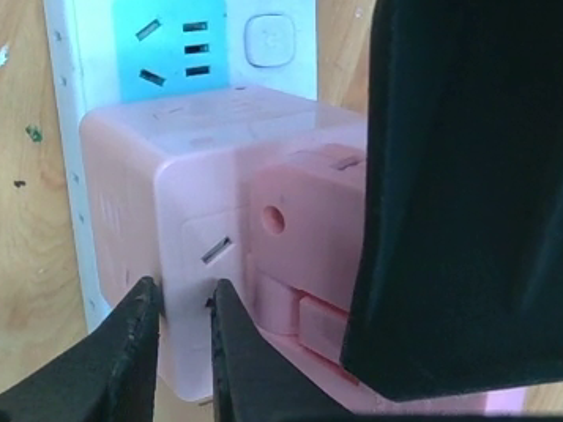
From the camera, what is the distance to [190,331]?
0.153 metres

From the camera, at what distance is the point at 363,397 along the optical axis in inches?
5.18

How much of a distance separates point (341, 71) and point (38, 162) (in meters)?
0.116

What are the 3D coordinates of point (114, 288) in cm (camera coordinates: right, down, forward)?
(-4.5, 2.1, 17.7)

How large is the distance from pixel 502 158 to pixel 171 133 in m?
0.088

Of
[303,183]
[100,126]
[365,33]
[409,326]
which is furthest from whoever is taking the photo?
[365,33]

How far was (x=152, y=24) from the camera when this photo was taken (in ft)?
0.606

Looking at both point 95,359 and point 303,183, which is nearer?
point 95,359

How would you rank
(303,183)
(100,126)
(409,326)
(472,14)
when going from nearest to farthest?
(472,14), (409,326), (303,183), (100,126)

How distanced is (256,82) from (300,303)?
86 mm

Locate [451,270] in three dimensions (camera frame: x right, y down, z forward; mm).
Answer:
(23, 8, 97)

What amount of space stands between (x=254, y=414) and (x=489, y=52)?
50 mm

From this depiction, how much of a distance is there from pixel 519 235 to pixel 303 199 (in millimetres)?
53

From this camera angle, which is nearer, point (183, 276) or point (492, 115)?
point (492, 115)

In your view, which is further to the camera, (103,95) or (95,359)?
(103,95)

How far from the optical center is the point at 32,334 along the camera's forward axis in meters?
0.222

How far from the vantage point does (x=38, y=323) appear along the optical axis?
22.2 cm

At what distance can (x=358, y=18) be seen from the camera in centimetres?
25.3

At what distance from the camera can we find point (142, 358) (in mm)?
108

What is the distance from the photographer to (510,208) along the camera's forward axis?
88 mm

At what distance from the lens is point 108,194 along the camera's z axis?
0.167 m

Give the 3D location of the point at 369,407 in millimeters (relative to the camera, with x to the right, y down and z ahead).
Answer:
(16, 37, 131)

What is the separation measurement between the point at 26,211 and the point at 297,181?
0.372 feet
